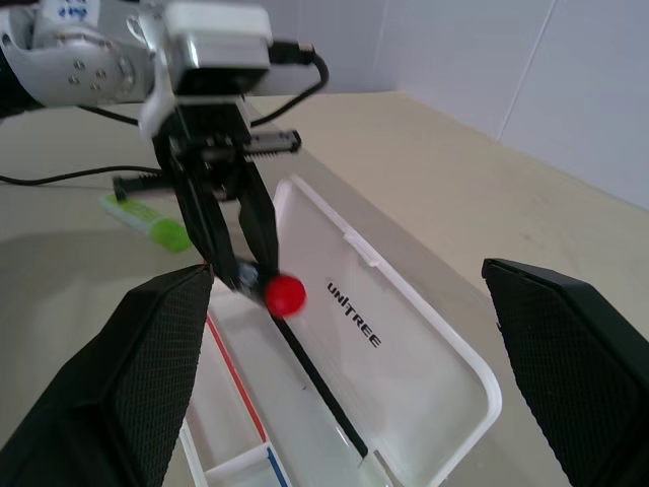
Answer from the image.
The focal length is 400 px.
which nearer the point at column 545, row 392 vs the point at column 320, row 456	point at column 545, row 392
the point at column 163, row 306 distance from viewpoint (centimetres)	7.3
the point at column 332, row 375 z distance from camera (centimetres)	24.5
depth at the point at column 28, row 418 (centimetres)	5.5
